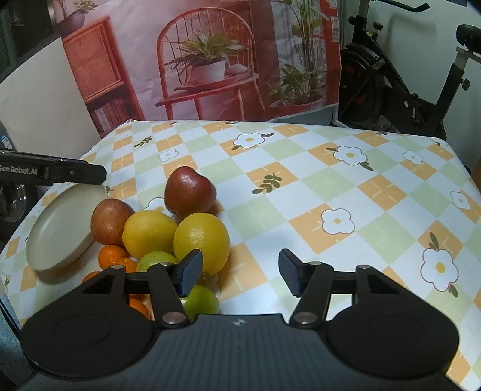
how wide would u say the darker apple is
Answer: ~2.5 inches
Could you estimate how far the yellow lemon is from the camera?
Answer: ~7.5 inches
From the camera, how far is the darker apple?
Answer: ~9.5 inches
